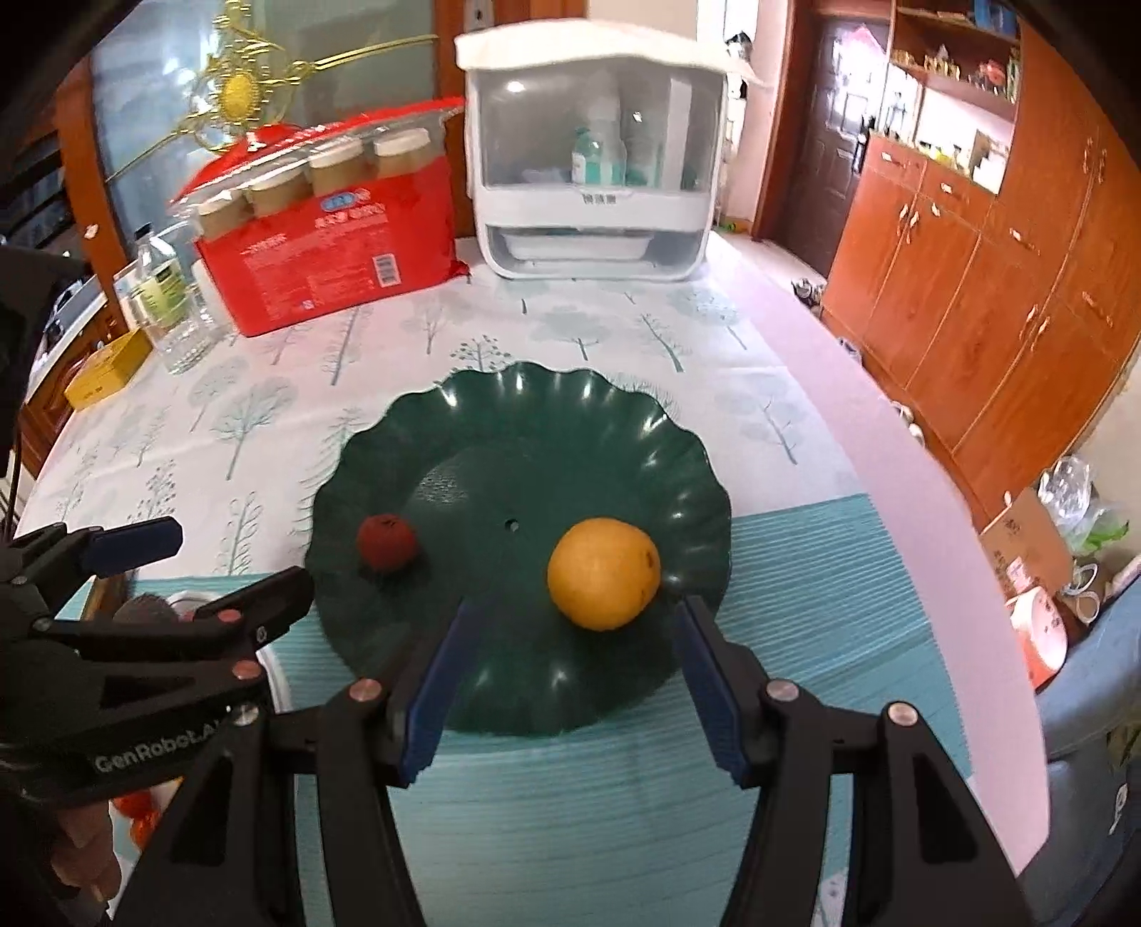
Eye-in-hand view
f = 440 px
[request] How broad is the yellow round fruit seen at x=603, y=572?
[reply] About 2.0 inches
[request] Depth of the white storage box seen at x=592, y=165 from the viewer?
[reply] About 13.3 inches
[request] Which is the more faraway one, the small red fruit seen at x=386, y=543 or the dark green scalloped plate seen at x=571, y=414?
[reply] The dark green scalloped plate
